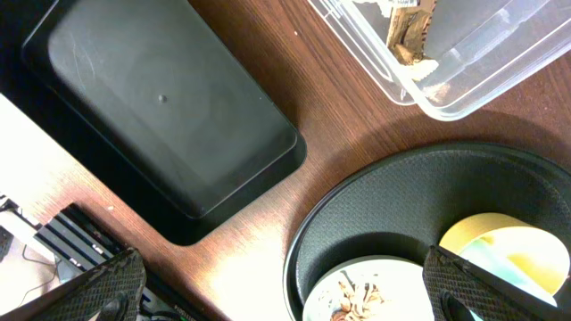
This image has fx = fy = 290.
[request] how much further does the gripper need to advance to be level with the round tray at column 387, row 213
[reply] 20.1 cm
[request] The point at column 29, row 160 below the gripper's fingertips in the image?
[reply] no
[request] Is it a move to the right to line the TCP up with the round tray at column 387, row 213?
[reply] yes
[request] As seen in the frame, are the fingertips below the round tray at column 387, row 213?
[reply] yes
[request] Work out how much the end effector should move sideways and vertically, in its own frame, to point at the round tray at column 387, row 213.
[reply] right: 11.6 cm; down: 12.7 cm
